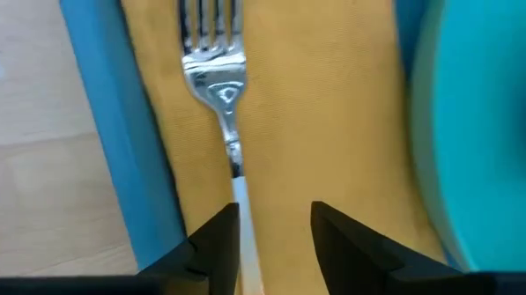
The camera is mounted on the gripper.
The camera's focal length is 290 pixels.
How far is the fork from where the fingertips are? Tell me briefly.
Distance from the fingertips to the fork: 0.068 metres.
